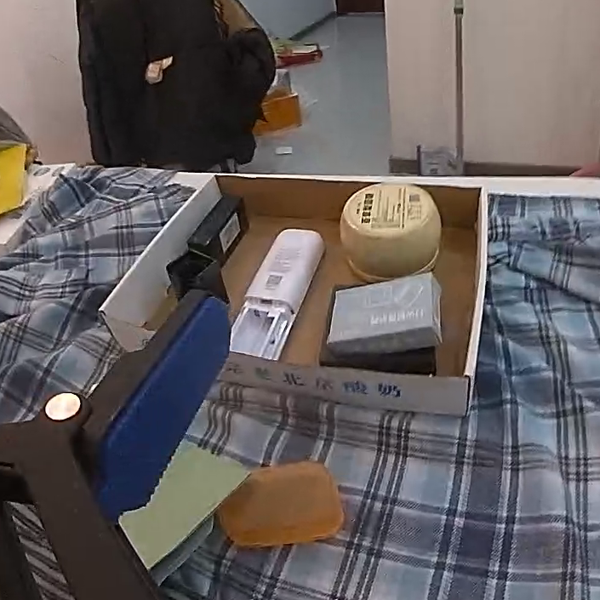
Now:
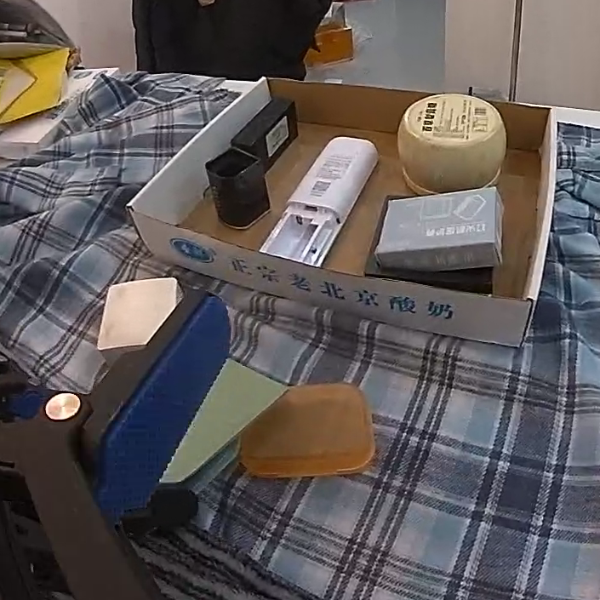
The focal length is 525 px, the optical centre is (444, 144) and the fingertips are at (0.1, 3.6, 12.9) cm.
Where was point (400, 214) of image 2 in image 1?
[347, 304]
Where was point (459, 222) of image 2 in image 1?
[399, 309]
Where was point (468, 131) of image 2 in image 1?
[404, 219]
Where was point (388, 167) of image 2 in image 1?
[334, 255]
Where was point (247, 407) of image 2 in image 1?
[224, 484]
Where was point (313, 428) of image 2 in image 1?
[287, 501]
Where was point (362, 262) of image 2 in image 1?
[317, 351]
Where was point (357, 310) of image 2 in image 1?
[316, 394]
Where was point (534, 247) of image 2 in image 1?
[472, 323]
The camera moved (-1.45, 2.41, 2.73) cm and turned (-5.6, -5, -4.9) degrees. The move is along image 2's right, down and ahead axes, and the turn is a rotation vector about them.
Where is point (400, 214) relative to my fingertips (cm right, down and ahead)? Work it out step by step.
In image 1: (347, 304)
Lens distortion: too large to triangulate
Depth by eye ≈ 29.3 cm
Right of the camera = (x − centre x) × depth / focal length = (400 − 444) × 29.3 / 525 = -2.5 cm
Down from the camera = (y − centre y) × depth / focal length = (214 − 144) × 29.3 / 525 = 3.9 cm
Offset = (right, down, depth) − fingertips = (-2.5, 3.9, 29.3) − (0.1, 3.6, 12.9) = (-2.6, 0.3, 16.4) cm
Between the fingers? no
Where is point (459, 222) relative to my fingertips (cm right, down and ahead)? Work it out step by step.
In image 1: (399, 309)
Lens distortion: too large to triangulate
Depth by eye ≈ 27.8 cm
Right of the camera = (x − centre x) × depth / focal length = (459 − 444) × 27.8 / 525 = 0.8 cm
Down from the camera = (y − centre y) × depth / focal length = (222 − 144) × 27.8 / 525 = 4.1 cm
Offset = (right, down, depth) − fingertips = (0.8, 4.1, 27.8) − (0.1, 3.6, 12.9) = (0.7, 0.5, 14.9) cm
Between the fingers? no
